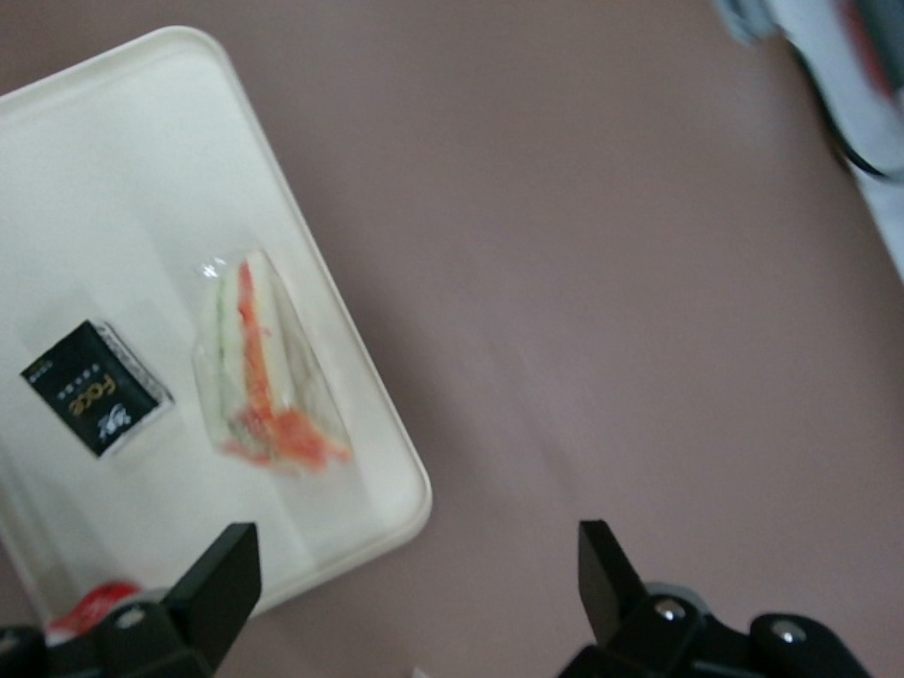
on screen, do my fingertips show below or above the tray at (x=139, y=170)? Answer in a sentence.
The fingertips appear below the tray at (x=139, y=170) in the image.
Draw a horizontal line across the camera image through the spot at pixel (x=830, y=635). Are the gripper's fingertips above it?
Yes.
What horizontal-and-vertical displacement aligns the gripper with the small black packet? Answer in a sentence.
To aim the arm at the small black packet, jog it 22.6 cm to the left and 0.5 cm up.
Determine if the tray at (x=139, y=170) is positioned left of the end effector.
yes
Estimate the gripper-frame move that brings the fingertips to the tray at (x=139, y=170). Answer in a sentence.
In the tool frame, the offset from the fingertips to the tray at (x=139, y=170) is 21.1 cm to the left, 14.1 cm up and 23.5 cm forward.
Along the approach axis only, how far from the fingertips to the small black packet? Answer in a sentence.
Ignoring sideways offset, the small black packet is ahead of the fingertips along the gripper's pointing direction by 18.9 cm.
